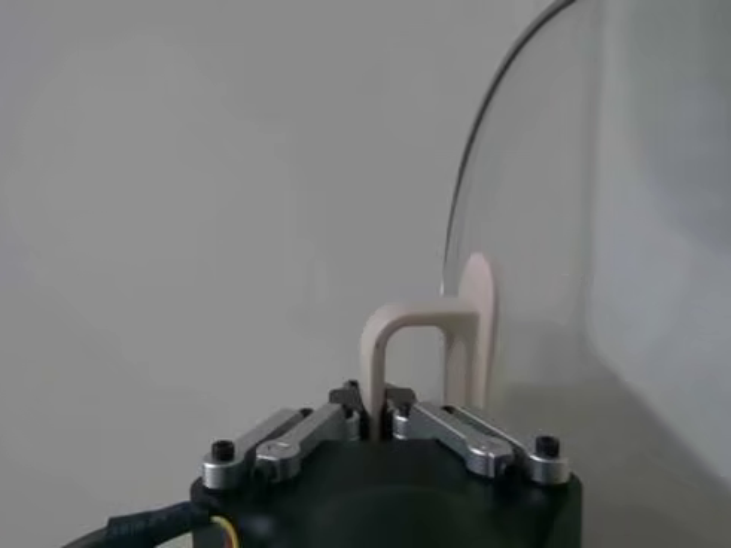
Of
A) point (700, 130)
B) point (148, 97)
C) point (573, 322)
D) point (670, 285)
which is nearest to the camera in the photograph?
point (700, 130)

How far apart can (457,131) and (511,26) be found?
0.123 meters

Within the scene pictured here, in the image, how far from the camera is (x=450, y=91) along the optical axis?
1.847 feet

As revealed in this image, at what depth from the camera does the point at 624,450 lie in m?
0.528

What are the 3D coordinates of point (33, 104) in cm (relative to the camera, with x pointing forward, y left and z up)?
(58.2, 41.0, 20.8)

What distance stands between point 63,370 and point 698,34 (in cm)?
81.1

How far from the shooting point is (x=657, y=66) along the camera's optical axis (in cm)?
42.1

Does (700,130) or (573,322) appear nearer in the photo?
(700,130)

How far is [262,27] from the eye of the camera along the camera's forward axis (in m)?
0.555

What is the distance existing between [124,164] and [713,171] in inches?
23.95

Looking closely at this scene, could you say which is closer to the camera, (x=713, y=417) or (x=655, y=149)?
(x=713, y=417)

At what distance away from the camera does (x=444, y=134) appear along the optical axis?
0.575m

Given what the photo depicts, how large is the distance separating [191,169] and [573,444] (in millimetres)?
613

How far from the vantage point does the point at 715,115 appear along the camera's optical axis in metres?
0.355

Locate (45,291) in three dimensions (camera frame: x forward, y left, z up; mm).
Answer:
(648, 441, -24)

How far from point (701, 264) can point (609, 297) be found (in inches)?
6.35

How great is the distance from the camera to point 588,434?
625 millimetres

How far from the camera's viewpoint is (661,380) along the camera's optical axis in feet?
1.461

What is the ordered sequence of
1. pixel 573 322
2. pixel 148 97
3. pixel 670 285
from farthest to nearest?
1. pixel 573 322
2. pixel 148 97
3. pixel 670 285

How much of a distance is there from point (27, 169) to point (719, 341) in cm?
75.4

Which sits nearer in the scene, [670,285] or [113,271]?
[670,285]

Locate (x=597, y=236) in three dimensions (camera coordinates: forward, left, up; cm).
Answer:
(55.6, -25.9, 4.2)

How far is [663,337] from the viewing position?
0.440m
